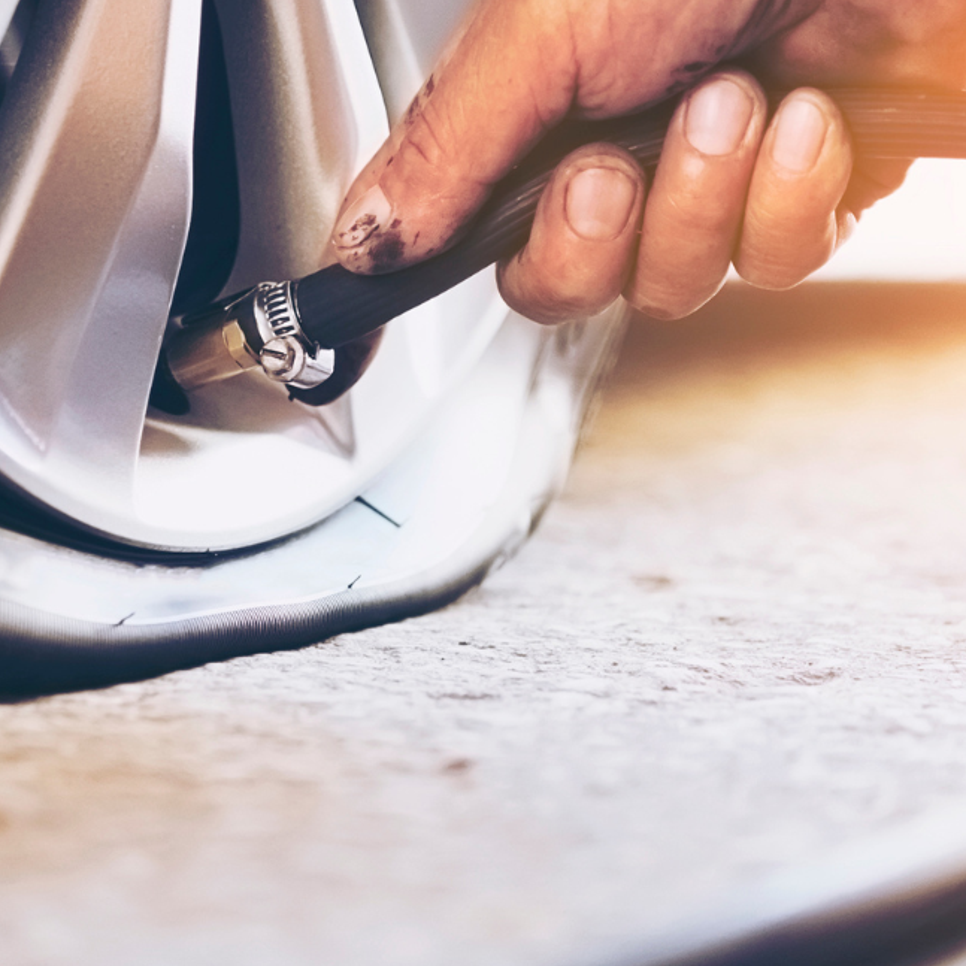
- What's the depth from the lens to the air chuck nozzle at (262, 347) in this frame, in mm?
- 404 mm
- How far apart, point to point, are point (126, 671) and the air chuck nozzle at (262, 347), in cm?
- 7.5 cm
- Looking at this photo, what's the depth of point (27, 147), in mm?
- 368 mm
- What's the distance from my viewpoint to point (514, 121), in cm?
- 39.2 cm
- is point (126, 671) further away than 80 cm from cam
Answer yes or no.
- no
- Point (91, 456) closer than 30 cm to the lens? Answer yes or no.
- no
